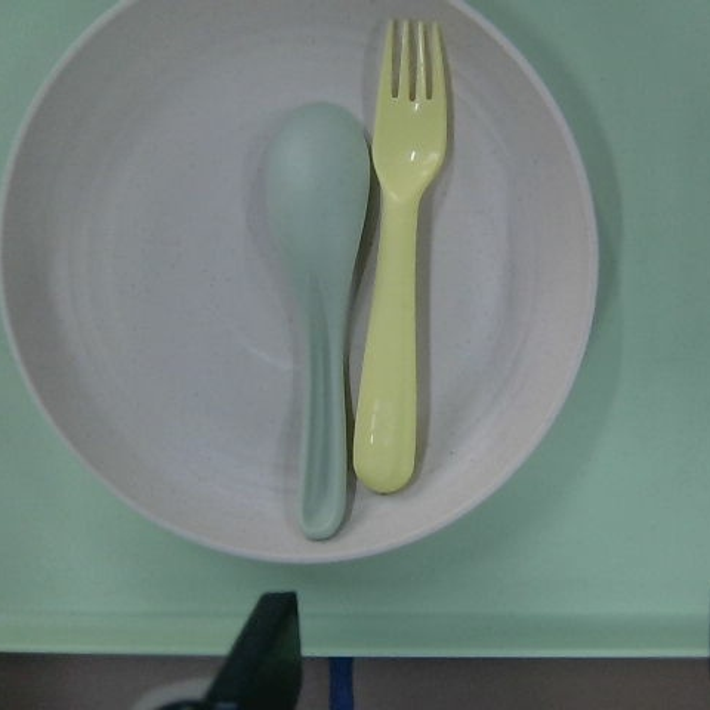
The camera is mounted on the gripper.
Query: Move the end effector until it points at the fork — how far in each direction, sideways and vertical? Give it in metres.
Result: 0.027 left; 0.121 up
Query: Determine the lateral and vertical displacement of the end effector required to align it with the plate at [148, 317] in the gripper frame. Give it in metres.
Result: 0.124 left; 0.063 up
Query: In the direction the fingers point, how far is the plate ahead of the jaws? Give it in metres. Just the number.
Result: 0.099
